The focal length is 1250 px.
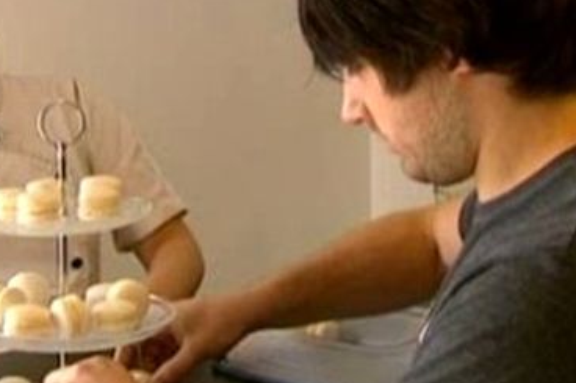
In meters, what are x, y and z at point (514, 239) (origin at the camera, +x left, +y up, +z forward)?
(-0.15, -0.03, 0.83)

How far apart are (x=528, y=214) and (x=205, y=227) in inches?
81.3

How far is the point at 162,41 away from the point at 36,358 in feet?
4.46

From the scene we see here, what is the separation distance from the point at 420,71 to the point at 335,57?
7 centimetres

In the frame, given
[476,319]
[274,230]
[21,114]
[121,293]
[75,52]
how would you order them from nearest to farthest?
[476,319] → [121,293] → [21,114] → [75,52] → [274,230]

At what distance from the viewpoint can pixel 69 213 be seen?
51.5 inches

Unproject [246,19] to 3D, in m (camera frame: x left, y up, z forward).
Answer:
(0.10, 0.40, 2.90)

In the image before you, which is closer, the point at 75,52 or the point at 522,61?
the point at 522,61

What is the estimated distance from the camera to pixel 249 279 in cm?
301

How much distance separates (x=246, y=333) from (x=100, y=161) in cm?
65

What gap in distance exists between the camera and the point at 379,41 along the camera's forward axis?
86 cm

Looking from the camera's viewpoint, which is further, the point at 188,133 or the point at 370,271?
the point at 188,133

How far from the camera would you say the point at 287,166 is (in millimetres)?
3067

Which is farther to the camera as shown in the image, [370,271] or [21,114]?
[21,114]

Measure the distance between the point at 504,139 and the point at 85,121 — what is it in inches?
45.3

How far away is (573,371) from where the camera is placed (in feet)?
2.53

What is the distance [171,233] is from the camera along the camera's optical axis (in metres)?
1.96

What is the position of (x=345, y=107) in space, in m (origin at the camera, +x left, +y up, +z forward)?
(-0.04, 0.07, 0.97)

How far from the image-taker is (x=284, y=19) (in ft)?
9.83

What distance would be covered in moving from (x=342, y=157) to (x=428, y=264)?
1786 mm

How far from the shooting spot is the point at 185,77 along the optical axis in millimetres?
2775

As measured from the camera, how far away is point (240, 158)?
2.93m

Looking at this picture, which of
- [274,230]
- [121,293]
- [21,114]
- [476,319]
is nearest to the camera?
[476,319]
